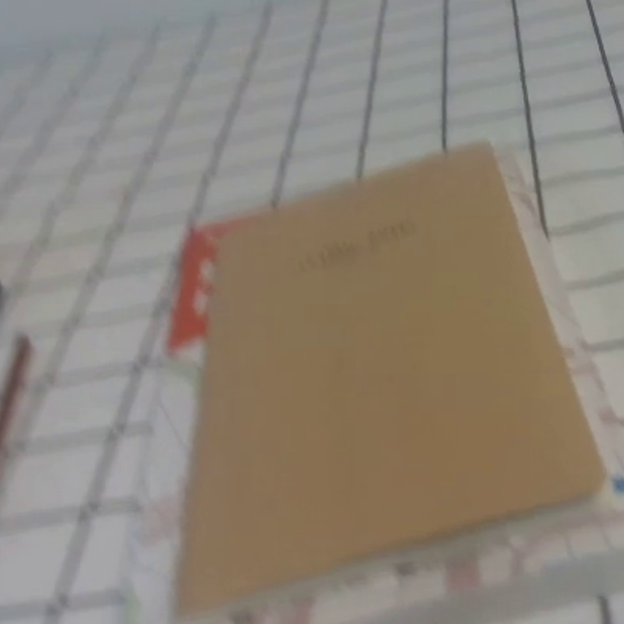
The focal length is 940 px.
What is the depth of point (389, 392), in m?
0.334
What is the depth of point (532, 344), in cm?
33.4
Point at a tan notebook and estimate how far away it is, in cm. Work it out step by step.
Pixel: (391, 408)
Edges: (200, 422), (548, 317)
Apparent size = √((548 - 200)² + (422 - 317)²) = 363 px
Real size ≈ 13.6 cm
Distance = focal length · real size / apparent size = 940 · 13.6 / 363 = 35.2 cm
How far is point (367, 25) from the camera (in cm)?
67.9
